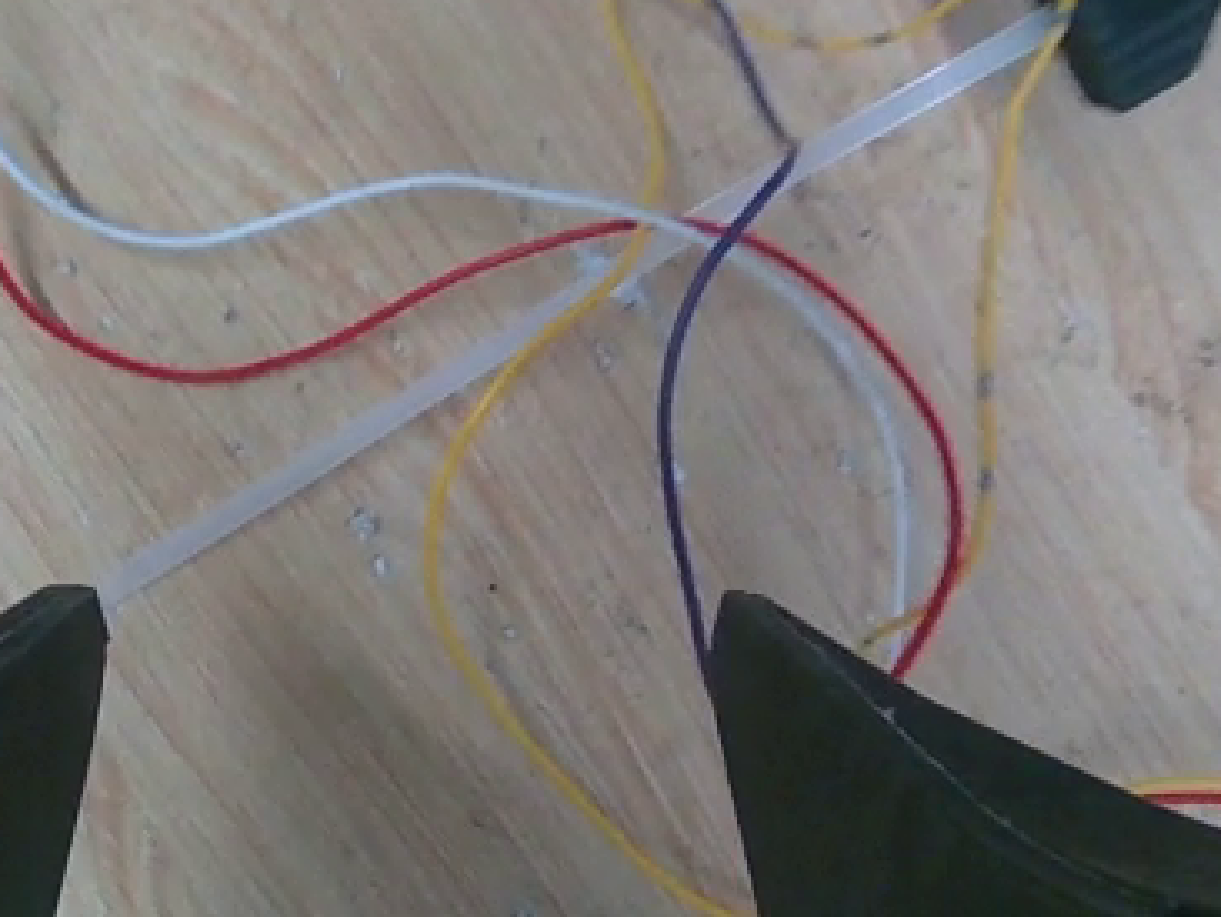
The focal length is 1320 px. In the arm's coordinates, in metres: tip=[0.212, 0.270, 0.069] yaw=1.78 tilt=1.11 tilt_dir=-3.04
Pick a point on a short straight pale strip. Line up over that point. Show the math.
Short straight pale strip: pixel (995, 48)
Spot straight below the gripper: (328, 663)
Gap right in the image ≈ 0.133 m
Gap up in the image ≈ 0.125 m
Image right, in the arm's axes = (cos(yaw), sin(yaw)) = (cos(1.78), sin(1.78)) = (-0.208, 0.978)
Image up, in the arm's axes = (-sin(yaw), cos(yaw)) = (-0.978, -0.208)
Move = gap right × image right + gap up × image up = 0.133 × (-0.208, 0.978) + 0.125 × (-0.978, -0.208) = (-0.150, 0.104) m
New position = tip + move = (0.212, 0.270) + (-0.150, 0.104) = (0.062, 0.374) m
Length of the move = √((-0.150)² + 0.104²) = 0.183 m
Lined up already (within 0.02 m)? 0.183 ≥ 0.02, so no
